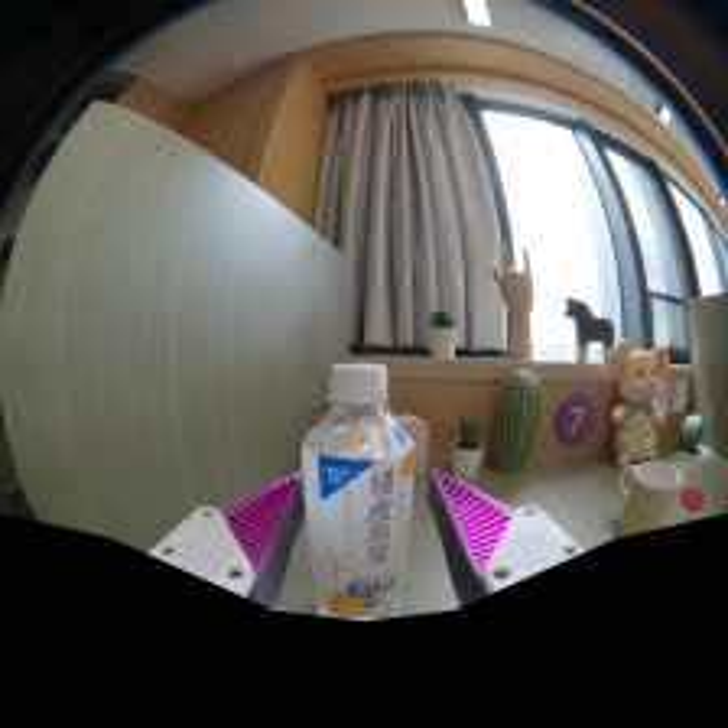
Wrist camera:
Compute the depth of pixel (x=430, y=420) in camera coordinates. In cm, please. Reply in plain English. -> About 56.1 centimetres from the camera.
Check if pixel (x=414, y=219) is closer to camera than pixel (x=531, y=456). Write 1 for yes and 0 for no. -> 0
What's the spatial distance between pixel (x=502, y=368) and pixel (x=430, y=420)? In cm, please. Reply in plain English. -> About 17.8 centimetres apart.
